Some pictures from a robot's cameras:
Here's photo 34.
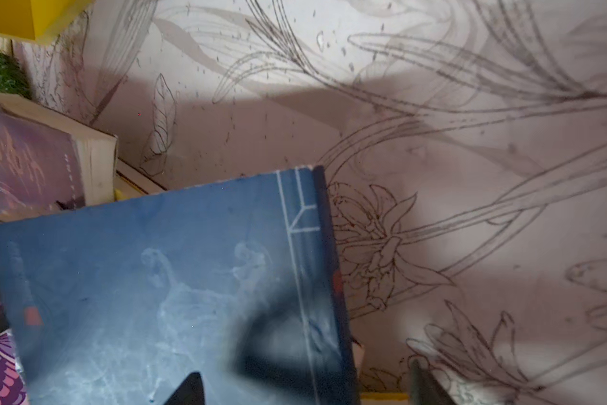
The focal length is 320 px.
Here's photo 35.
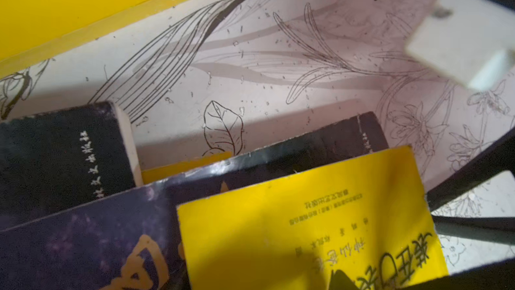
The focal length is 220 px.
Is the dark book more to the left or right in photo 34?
Left
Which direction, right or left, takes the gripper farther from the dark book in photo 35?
Right
